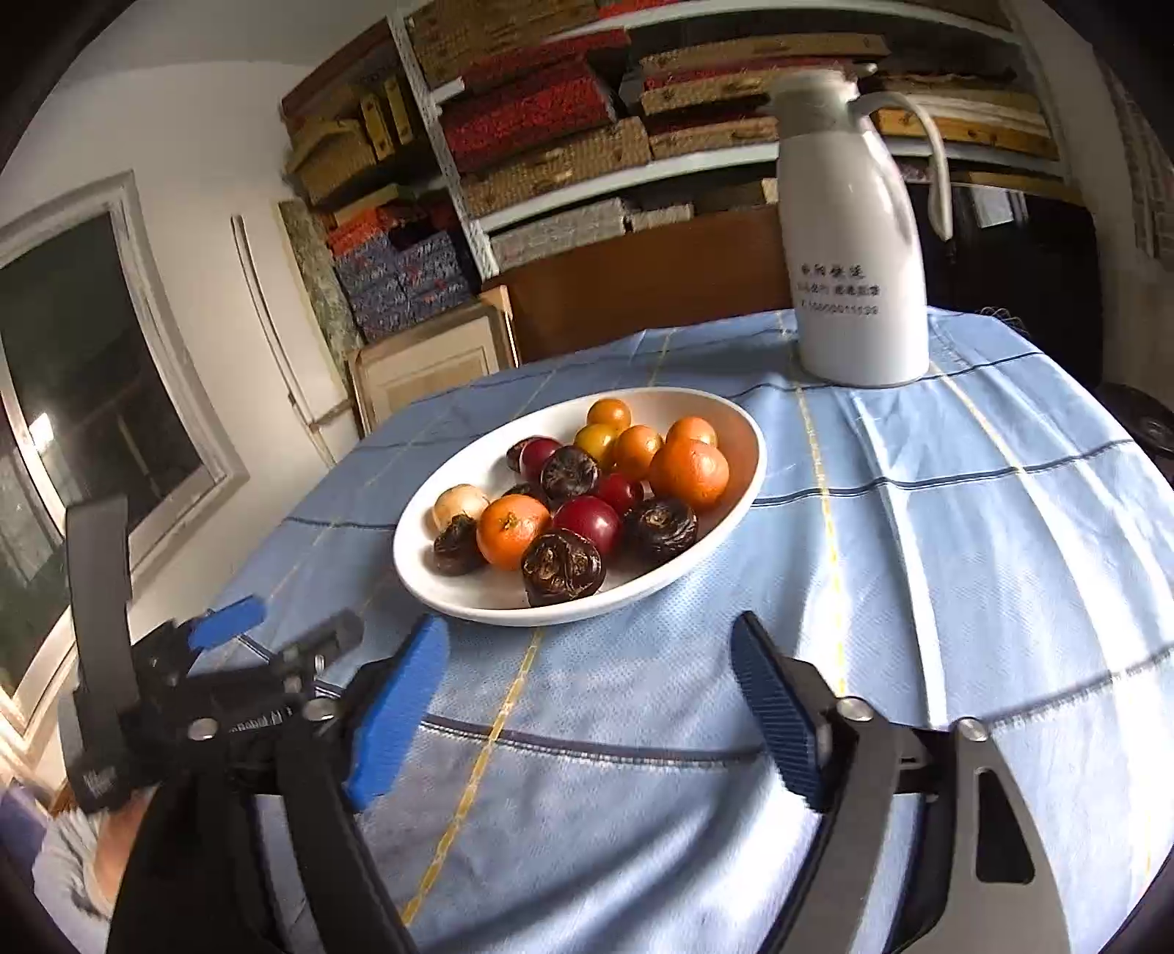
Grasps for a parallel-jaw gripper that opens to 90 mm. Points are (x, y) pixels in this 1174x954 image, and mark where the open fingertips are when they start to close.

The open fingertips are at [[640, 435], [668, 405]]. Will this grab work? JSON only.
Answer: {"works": true}

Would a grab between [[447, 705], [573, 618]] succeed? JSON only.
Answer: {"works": false, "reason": "off_balance"}

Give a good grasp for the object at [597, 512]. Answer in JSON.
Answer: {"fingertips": [[403, 600], [502, 539]]}

